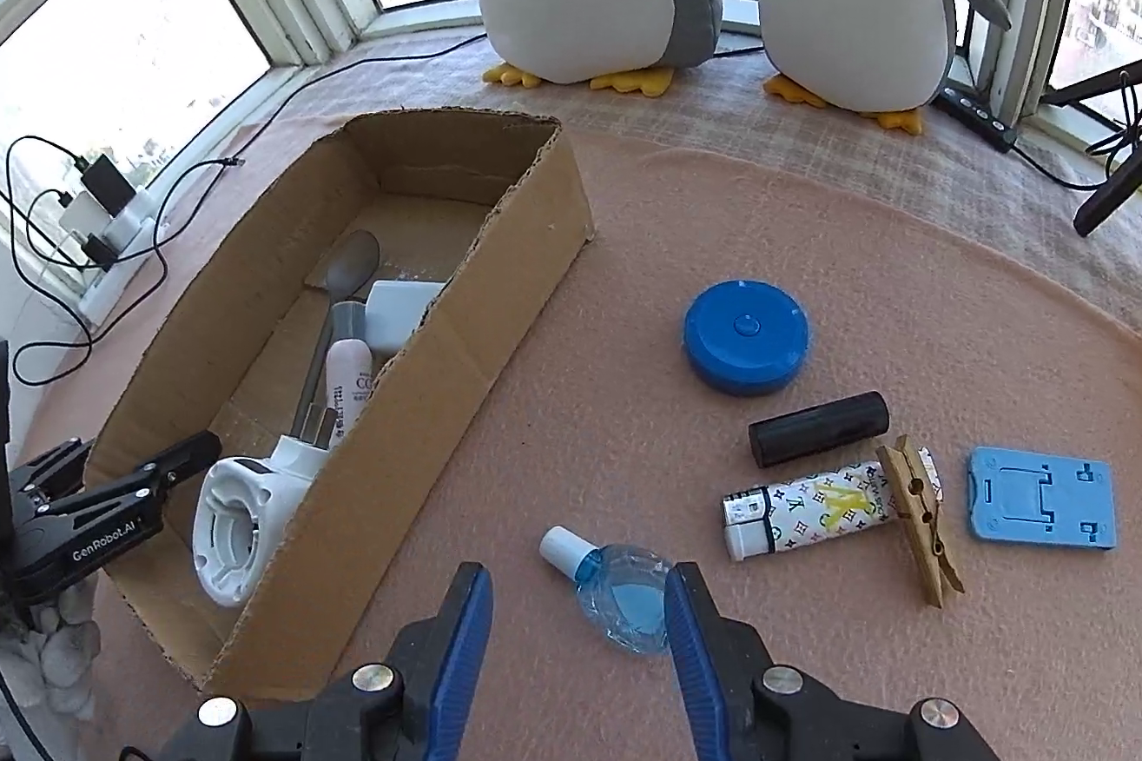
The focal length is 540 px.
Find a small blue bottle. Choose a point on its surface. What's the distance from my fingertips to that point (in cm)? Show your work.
Where the fingertips would meet: pixel (581, 587), depth ≈ 12.9 cm
Small blue bottle: pixel (619, 581), depth ≈ 16.8 cm
Ahead = object depth − fingertip depth = 16.8 − 12.9 = 3.9 cm
Right of the fingertips ≈ 1.3 cm
Down from the fingertips ≈ 0.9 cm
Distance = √(ahead² + right² + down²) = √(3.9² + 1.3² + 0.9²) = 4.2 cm
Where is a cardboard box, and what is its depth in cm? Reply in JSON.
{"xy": [470, 197], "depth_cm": 27.2}
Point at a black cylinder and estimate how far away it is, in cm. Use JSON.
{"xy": [822, 428], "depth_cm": 17.3}
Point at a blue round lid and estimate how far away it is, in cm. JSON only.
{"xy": [745, 331], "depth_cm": 19.6}
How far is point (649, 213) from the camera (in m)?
0.250
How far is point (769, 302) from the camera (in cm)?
19.9
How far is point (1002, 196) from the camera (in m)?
0.213
